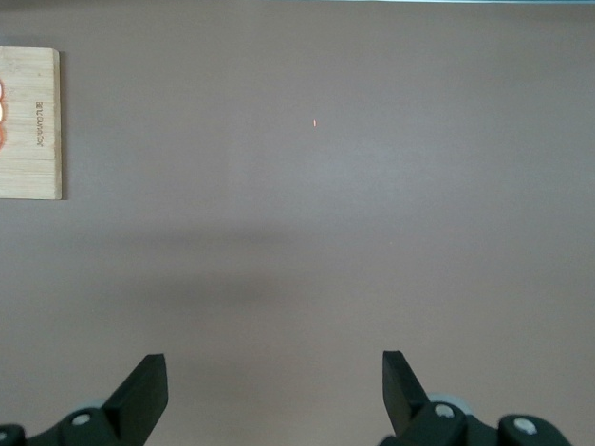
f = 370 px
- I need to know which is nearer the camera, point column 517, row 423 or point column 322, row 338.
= point column 517, row 423
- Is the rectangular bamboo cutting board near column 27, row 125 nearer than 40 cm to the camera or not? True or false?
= false
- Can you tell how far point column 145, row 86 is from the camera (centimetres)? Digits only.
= 59.4
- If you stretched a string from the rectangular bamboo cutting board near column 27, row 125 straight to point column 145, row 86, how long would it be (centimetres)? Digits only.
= 19.8
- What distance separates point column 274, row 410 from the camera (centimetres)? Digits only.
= 62.8
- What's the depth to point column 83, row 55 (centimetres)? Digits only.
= 59.3
